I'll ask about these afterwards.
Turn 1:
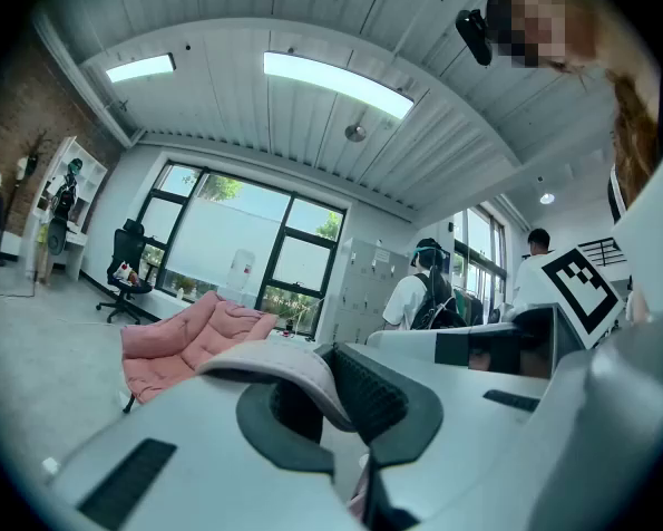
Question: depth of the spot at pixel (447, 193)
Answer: 2.18m.

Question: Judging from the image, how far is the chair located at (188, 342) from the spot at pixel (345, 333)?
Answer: 1.59m.

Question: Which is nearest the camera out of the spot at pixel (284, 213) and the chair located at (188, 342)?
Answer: The chair located at (188, 342).

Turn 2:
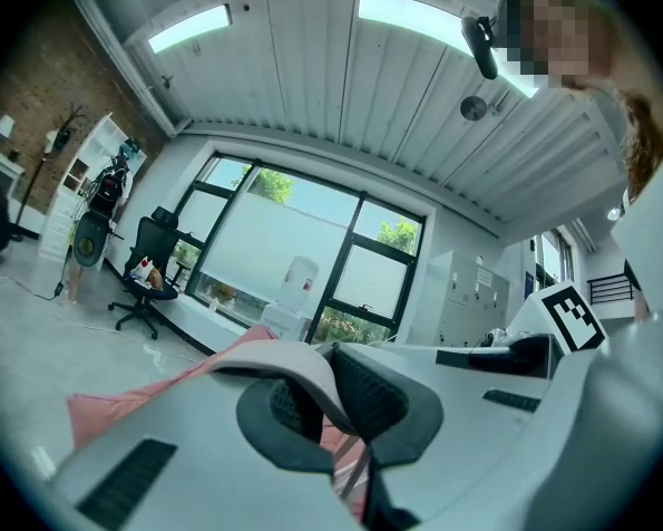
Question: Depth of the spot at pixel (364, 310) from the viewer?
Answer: 2.00m.

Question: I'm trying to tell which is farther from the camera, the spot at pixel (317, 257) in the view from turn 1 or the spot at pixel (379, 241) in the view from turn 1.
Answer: The spot at pixel (317, 257) in the view from turn 1.

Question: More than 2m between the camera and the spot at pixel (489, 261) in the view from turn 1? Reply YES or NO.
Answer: YES.

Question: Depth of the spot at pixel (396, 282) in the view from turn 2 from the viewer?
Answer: 2.08m.

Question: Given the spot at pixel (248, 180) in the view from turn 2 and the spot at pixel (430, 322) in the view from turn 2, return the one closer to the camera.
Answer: The spot at pixel (430, 322) in the view from turn 2.

